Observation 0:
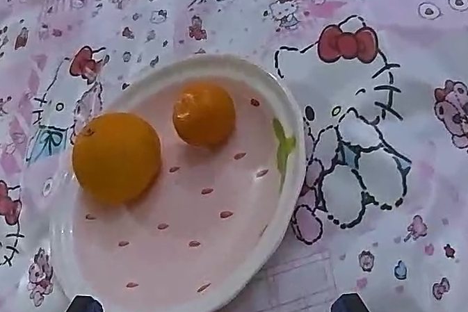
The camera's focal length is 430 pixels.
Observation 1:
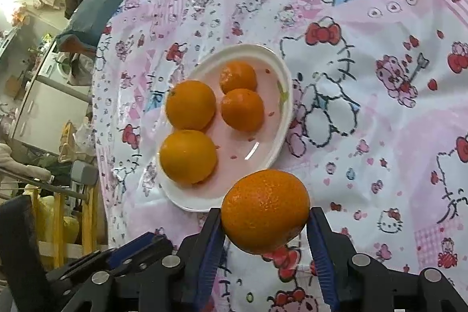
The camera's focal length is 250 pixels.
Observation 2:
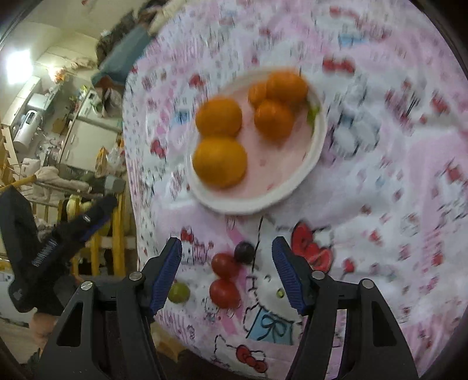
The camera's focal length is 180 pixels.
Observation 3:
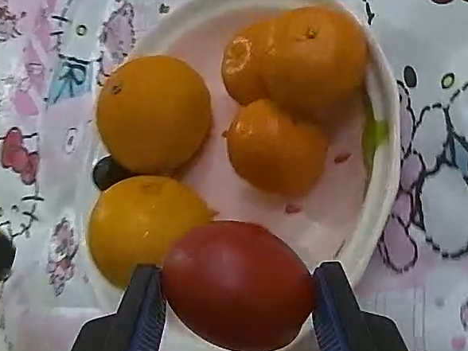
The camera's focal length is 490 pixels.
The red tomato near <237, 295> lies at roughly 11.3 centimeters from the camera.
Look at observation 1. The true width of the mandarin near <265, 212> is 4.4 centimeters.
